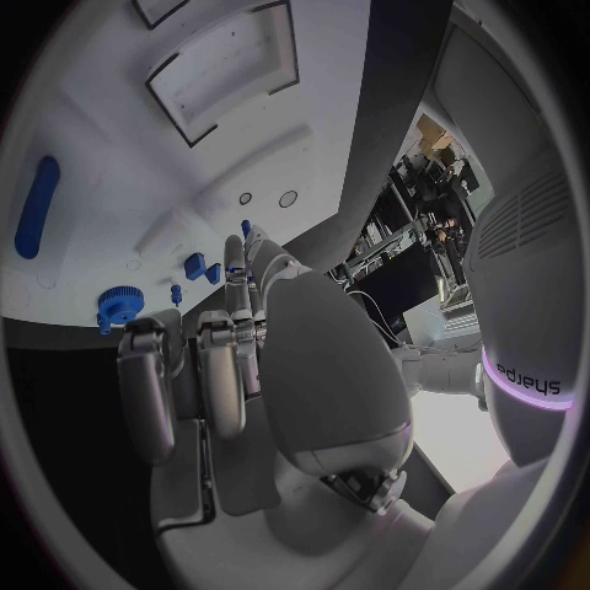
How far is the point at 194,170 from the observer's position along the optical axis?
0.095 metres

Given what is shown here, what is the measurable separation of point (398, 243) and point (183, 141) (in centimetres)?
152.1

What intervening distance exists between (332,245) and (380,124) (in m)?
0.294

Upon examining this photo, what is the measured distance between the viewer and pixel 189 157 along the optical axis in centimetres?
8.5

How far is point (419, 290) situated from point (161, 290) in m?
1.486

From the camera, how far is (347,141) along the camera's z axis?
14.1cm

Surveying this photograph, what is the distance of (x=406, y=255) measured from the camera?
110.1 cm

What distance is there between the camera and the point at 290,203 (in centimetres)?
18.3

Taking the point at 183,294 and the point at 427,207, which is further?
the point at 427,207

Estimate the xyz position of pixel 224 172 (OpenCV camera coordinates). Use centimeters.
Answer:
(-5.2, -7.6, 10.9)

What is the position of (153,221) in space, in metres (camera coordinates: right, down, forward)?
(-0.114, -0.048, 0.103)

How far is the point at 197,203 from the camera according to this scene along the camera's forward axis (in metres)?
0.118

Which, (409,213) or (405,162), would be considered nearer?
(409,213)

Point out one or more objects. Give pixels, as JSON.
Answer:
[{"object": "gear", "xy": [118, 304]}, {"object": "small blue peg", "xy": [246, 226]}]

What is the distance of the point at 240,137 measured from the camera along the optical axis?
0.092m

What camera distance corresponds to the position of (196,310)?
320 millimetres

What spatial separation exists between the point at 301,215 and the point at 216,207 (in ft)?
0.407

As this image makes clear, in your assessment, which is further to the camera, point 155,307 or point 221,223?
point 155,307
